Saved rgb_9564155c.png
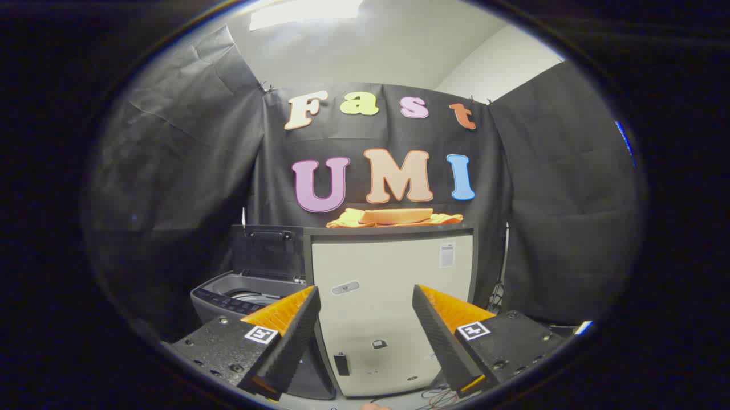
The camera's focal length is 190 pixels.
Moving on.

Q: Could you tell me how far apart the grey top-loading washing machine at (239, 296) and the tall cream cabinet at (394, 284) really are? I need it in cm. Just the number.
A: 59.7
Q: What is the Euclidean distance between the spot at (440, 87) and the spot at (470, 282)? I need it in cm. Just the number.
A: 233.9
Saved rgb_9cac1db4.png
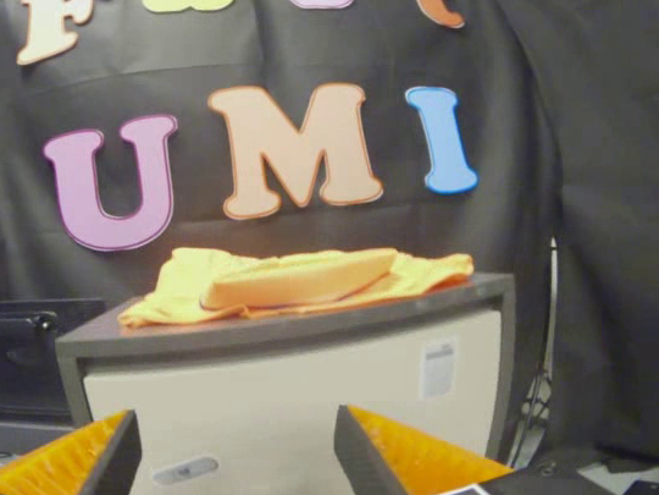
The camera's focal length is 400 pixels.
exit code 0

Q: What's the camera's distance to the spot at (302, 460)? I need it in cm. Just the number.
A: 27.7
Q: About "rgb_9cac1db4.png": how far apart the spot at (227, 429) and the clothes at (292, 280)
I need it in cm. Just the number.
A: 13.6
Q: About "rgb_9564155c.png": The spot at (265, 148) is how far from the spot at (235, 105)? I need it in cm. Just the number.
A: 35.7
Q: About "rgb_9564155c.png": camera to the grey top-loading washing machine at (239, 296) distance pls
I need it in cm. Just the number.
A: 50.9
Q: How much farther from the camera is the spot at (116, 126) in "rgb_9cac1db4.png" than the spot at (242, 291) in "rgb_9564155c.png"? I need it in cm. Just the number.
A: 15.7
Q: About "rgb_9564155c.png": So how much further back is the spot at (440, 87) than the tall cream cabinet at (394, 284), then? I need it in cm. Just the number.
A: 125.8
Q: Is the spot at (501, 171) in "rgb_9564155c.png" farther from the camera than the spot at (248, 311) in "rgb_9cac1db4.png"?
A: yes
